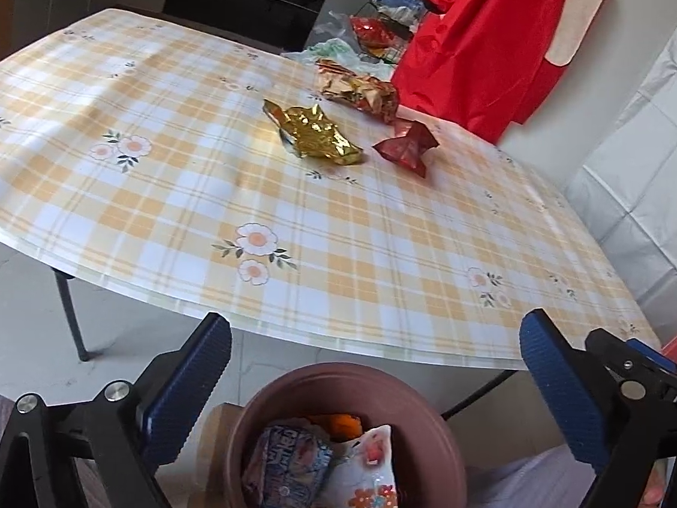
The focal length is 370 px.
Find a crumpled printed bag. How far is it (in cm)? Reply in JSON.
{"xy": [357, 88], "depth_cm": 58.9}
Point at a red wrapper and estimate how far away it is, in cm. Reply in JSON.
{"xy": [409, 145], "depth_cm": 54.0}
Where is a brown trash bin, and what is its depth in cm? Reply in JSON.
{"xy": [435, 435], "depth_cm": 37.3}
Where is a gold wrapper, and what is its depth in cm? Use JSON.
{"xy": [318, 130], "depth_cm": 49.5}
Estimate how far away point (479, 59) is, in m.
0.73
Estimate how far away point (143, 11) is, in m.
1.62
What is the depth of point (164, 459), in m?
0.06
